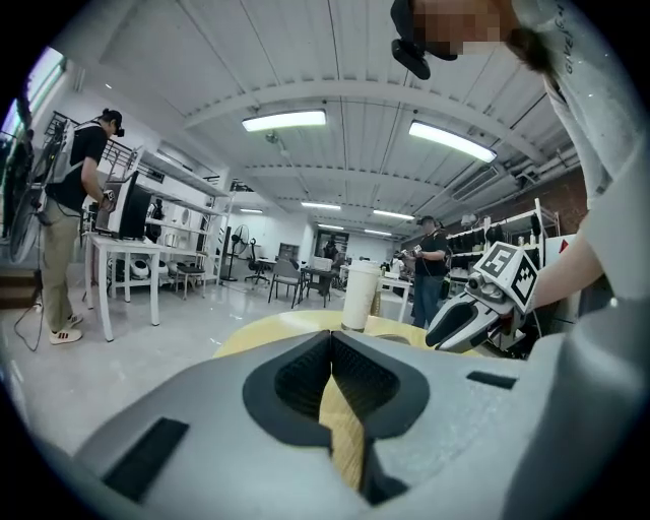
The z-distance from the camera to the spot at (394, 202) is 4.09 m.
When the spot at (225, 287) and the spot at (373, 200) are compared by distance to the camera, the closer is the spot at (225, 287).
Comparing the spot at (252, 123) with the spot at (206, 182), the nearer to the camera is the spot at (252, 123).
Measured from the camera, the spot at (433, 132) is 1.24 m away.
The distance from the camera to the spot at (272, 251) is 4.70 m.
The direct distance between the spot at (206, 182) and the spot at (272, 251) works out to 2.85 m.
